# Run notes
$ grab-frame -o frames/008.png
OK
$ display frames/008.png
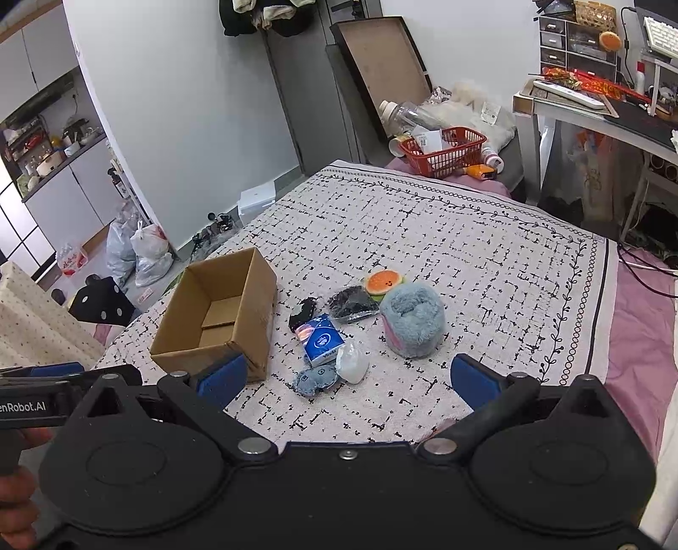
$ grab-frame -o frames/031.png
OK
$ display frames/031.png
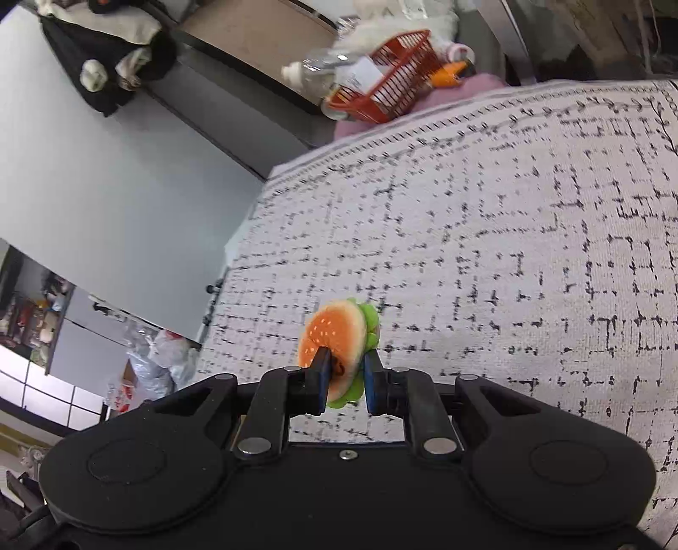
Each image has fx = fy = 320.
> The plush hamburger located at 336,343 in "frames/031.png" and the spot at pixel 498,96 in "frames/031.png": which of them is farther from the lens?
The spot at pixel 498,96 in "frames/031.png".
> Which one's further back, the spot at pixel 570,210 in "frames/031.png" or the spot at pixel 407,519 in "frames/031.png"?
The spot at pixel 570,210 in "frames/031.png".
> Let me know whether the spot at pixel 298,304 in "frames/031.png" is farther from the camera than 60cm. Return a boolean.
False
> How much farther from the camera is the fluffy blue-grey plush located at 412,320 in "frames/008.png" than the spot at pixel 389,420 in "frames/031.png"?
11.6cm.
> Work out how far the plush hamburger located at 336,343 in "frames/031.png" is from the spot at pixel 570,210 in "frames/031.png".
21.7cm.
